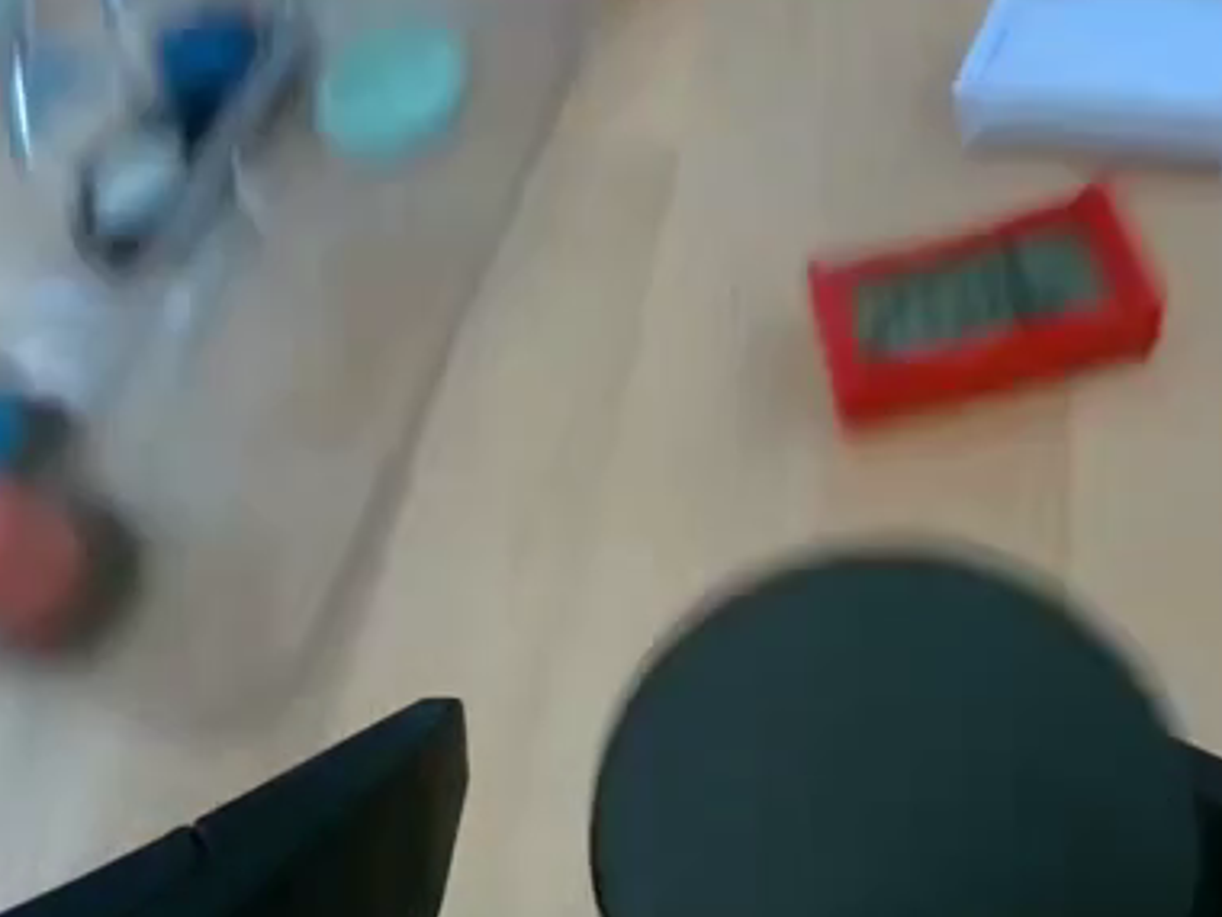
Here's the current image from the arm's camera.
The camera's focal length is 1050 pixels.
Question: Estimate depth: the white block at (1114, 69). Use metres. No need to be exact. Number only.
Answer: 0.22

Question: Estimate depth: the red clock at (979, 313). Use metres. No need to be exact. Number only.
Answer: 0.20

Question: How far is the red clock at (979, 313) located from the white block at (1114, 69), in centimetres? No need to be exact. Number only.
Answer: 6

